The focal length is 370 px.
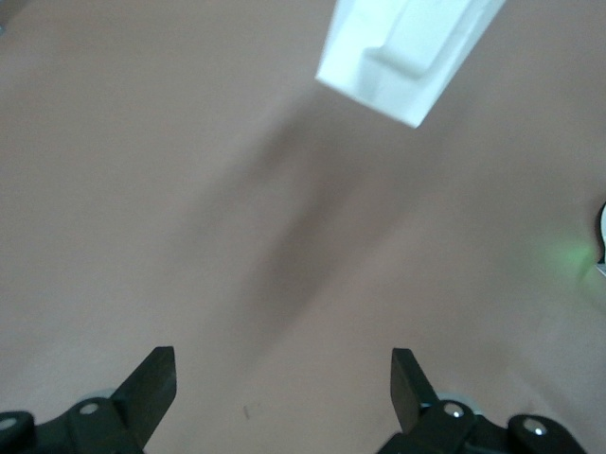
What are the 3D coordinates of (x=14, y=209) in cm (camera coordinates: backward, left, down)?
(-51.1, 40.9, -3.0)

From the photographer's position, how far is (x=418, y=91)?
0.992 feet

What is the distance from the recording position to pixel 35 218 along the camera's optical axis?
51.4cm

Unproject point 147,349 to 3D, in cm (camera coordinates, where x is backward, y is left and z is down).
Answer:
(-52.0, 22.6, 16.9)

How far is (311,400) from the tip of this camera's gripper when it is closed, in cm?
42.8

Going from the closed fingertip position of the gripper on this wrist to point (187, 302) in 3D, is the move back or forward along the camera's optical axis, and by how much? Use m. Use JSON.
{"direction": "forward", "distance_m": 0.369}

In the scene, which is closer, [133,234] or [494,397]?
[133,234]

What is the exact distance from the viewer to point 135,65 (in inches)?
21.75

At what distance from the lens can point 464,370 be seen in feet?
1.92

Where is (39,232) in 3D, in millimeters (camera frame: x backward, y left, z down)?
(-513, 376, 2)

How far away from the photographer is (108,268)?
522 millimetres

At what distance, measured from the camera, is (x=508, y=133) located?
0.64 meters

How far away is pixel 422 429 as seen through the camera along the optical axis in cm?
9.6

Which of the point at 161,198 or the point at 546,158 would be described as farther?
the point at 546,158

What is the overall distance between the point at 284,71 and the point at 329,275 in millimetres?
333

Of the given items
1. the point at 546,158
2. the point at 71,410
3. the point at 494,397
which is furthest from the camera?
the point at 546,158

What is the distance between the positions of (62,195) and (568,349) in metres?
0.84

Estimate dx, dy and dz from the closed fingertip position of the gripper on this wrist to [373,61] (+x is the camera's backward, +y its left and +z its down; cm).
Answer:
(-13.8, -6.6, -20.2)

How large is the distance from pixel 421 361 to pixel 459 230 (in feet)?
0.73

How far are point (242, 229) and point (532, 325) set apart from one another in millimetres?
504

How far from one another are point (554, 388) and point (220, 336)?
1.814ft

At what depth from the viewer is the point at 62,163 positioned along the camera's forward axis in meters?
0.53

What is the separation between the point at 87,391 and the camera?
19.85 inches

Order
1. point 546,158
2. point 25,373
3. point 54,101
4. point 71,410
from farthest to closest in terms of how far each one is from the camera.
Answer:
point 546,158 → point 54,101 → point 25,373 → point 71,410

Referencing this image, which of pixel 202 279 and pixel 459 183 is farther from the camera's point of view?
pixel 459 183

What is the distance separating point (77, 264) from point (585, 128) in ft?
2.87

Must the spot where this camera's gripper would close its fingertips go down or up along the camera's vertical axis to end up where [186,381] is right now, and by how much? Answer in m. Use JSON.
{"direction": "down", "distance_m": 0.154}
